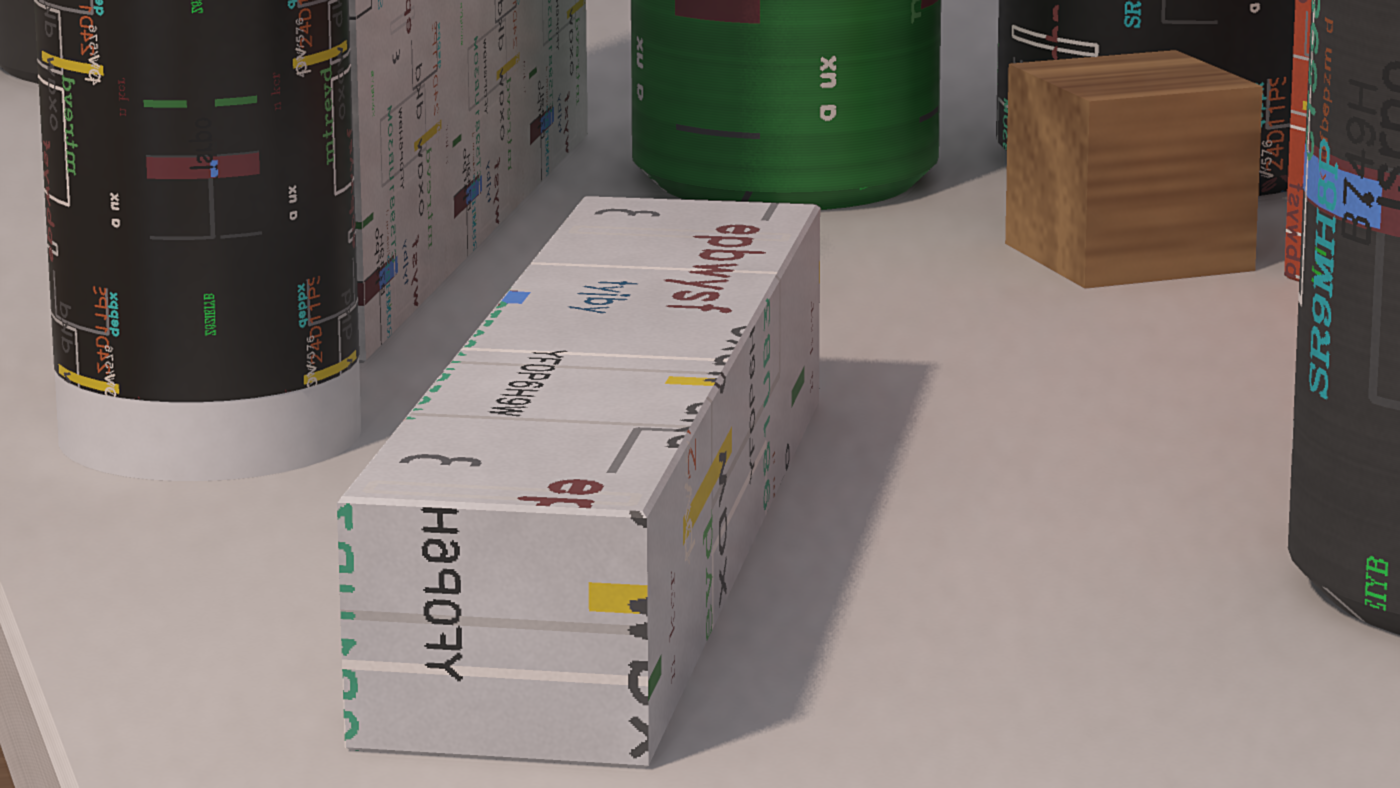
depth of the cube near (1133, 168):
82.3 centimetres
estimated depth of pixel (564, 273):
68.5 centimetres
distance camera to the box near (581, 487):
56.8 centimetres
which nearer pixel (407, 764) vs pixel (681, 63):
pixel (407, 764)
depth offset pixel (360, 294) relative to pixel (680, 679):
17.6 centimetres
pixel (6, 52) depth estimate:
103.1 centimetres
distance camera to pixel (783, 256):
69.6 centimetres
